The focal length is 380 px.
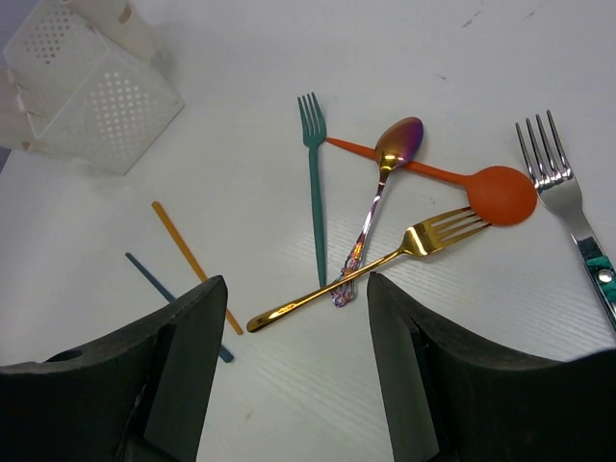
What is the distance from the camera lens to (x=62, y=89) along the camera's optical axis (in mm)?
503

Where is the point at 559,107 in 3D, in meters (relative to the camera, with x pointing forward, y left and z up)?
(0.262, -0.174, 0.088)

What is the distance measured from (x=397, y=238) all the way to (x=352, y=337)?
0.270 feet

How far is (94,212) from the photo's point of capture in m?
0.467

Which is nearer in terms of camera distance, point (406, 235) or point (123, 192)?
point (406, 235)

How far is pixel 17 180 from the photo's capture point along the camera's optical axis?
57.4cm

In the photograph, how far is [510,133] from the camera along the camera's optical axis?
0.892 feet

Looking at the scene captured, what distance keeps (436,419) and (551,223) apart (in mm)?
225

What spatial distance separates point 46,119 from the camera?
41.0 cm

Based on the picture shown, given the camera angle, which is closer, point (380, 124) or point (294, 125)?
point (380, 124)

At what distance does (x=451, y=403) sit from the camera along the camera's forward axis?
0.064 metres

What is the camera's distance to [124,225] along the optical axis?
43.6cm

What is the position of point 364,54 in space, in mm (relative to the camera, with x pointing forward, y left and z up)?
(346, -50, 164)

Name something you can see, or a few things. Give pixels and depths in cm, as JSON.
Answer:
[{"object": "silver fork", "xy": [567, 207], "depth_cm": 24.2}, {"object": "dark blue stick", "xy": [154, 280], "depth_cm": 39.1}, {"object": "eating utensils", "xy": [316, 221], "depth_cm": 32.0}, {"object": "orange stick", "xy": [183, 247], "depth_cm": 38.3}]

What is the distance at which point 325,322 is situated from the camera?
0.300 m

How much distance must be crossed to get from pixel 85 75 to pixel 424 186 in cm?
49.4

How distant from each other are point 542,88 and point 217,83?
319 millimetres

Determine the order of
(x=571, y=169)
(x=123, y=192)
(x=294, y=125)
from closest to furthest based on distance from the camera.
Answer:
(x=571, y=169) → (x=294, y=125) → (x=123, y=192)
